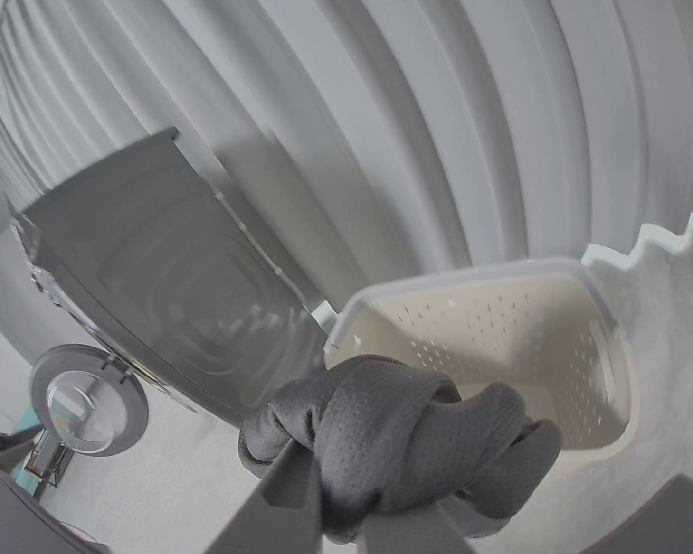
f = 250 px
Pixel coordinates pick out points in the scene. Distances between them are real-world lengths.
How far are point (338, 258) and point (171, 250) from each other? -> Best guess: 550 mm.
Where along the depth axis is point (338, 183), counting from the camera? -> Estimated at 656 mm.
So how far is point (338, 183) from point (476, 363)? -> Around 558 mm, point to point.
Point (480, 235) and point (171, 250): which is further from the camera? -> That's point (480, 235).
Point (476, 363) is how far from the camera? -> I'd say 462 mm.
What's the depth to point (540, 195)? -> About 528 mm.
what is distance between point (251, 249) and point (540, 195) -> Roughly 766 mm in a straight line.
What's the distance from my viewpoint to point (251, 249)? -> I'd say 608 mm.
